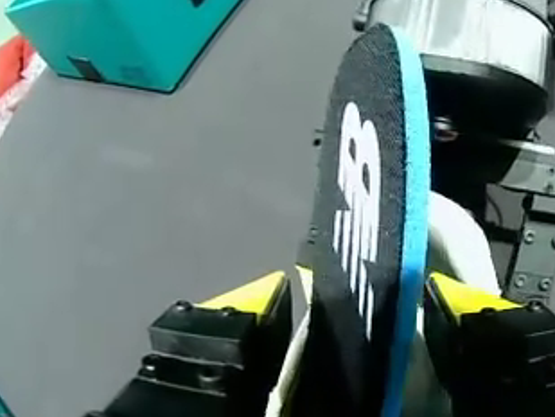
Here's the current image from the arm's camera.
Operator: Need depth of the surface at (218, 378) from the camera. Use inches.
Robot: 3 inches.
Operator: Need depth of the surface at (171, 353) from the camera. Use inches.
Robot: 3 inches.
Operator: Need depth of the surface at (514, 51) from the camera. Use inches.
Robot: 3 inches.
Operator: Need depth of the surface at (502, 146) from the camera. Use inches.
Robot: 5 inches.
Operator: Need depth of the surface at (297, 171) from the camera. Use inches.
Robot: 11 inches.
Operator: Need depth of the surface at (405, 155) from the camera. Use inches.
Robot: 3 inches.
